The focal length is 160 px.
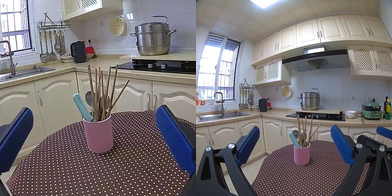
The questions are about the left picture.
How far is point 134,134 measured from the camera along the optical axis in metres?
0.52

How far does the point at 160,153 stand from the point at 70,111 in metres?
1.22

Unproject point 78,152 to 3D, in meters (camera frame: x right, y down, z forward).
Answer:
(-0.058, 0.171, 0.468)

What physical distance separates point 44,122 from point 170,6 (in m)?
1.52

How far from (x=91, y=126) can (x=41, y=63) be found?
1.61m

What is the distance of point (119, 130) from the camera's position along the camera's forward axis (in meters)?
0.56

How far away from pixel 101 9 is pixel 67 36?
2.372ft

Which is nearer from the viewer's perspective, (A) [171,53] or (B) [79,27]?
(A) [171,53]

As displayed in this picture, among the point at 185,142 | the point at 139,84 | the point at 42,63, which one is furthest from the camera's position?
the point at 42,63

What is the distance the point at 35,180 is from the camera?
0.35 metres

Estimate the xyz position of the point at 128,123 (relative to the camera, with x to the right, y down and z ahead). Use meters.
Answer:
(0.117, 0.100, 0.600)

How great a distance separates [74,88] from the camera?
1.53m

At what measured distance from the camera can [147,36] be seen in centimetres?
103.9

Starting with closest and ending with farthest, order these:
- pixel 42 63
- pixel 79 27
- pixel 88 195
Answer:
1. pixel 88 195
2. pixel 42 63
3. pixel 79 27

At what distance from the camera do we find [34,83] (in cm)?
124.7

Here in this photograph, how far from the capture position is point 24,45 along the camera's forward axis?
5.771ft

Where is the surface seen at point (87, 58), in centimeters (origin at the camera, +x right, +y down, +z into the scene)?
(-13.2, -48.1, 189.5)

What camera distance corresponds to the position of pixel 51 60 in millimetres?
1874

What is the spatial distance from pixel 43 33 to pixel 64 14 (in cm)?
37.5

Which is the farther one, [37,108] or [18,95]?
[37,108]

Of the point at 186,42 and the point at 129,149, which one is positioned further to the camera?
the point at 186,42

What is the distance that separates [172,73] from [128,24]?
0.92 m

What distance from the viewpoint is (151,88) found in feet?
3.08
